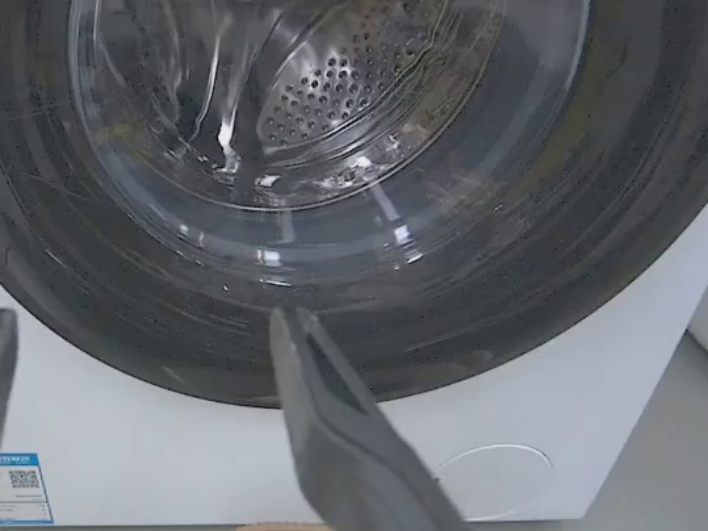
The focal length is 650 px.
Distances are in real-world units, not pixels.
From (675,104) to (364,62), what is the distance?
0.177 meters

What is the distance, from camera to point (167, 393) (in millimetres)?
513

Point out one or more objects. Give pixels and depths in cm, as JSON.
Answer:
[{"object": "door", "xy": [335, 69], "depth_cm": 44.9}]

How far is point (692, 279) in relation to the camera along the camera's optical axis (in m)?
0.552

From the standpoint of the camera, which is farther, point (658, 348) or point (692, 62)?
point (658, 348)

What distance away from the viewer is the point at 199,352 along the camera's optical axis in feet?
1.499

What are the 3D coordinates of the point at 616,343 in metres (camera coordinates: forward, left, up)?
(0.575, -0.197, -0.062)

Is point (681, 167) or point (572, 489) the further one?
point (572, 489)

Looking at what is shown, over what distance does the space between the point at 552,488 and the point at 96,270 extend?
1.585ft

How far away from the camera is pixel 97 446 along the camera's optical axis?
0.531 meters

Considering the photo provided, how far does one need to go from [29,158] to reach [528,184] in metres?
0.322

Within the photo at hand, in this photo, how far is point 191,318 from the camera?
1.474ft

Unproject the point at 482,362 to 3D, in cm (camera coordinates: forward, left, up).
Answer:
(49.1, -8.5, -6.8)

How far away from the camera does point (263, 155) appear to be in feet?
1.540

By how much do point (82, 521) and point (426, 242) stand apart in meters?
0.421

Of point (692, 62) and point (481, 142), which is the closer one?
point (692, 62)

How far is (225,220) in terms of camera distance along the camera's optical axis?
475 mm

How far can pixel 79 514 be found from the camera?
578mm
